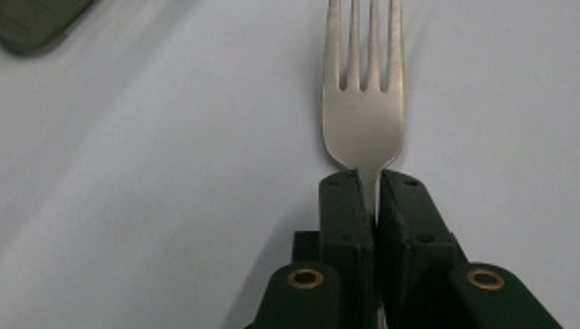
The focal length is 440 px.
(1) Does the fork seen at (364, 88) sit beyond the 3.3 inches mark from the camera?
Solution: yep
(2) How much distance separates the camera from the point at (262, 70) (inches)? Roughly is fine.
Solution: approx. 6 inches
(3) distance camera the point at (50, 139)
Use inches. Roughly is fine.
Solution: approx. 5 inches
